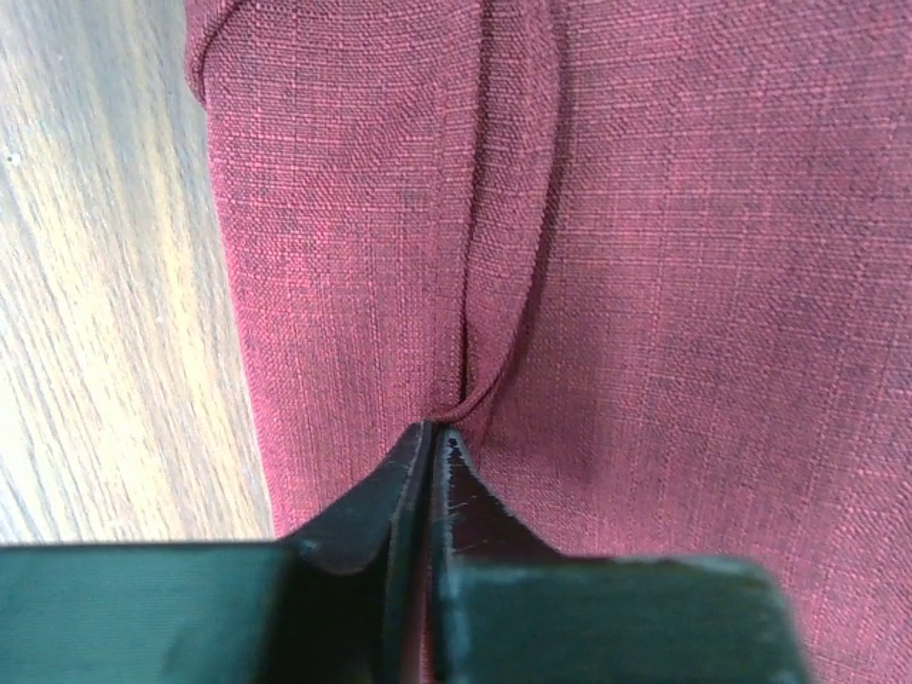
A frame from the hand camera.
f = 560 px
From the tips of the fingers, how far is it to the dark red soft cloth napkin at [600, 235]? The fingertips are 0.067 m from the dark red soft cloth napkin at [600, 235].
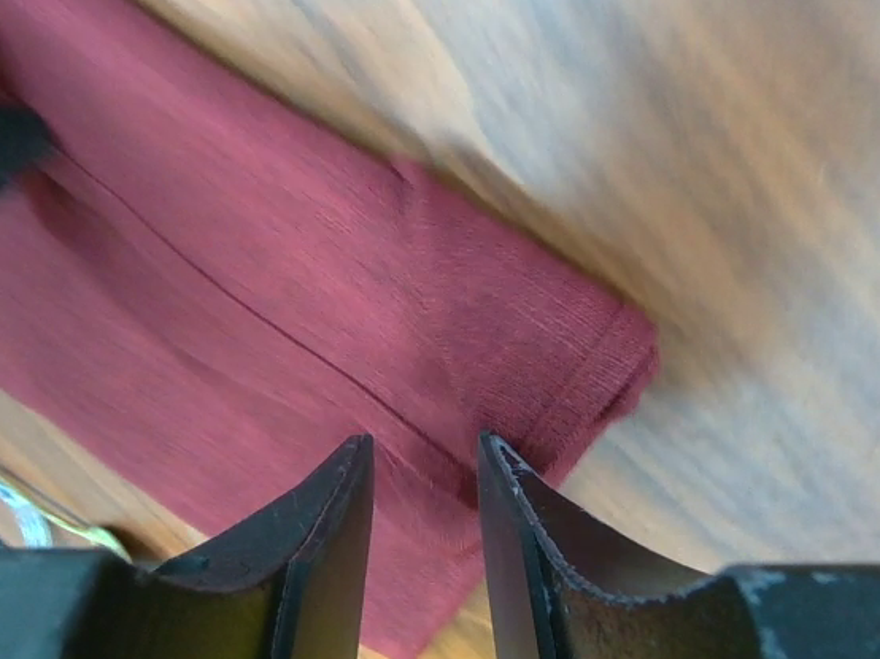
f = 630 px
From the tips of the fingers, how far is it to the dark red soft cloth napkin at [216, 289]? The fingertips are 0.087 m from the dark red soft cloth napkin at [216, 289].
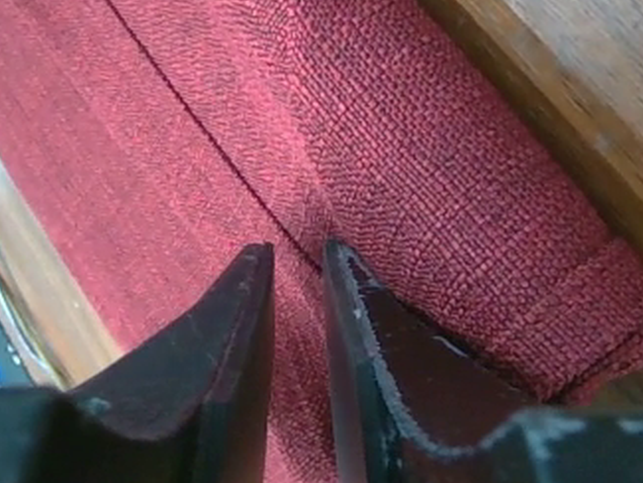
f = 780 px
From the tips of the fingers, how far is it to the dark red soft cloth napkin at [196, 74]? The fingertips are 0.044 m from the dark red soft cloth napkin at [196, 74].
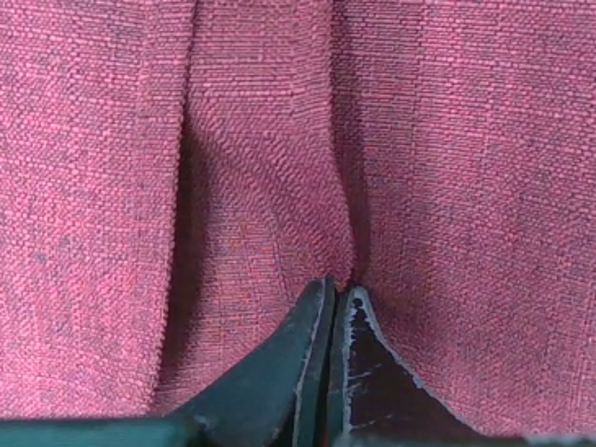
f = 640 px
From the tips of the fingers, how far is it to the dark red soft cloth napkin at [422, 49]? The fingertips are 0.060 m from the dark red soft cloth napkin at [422, 49].
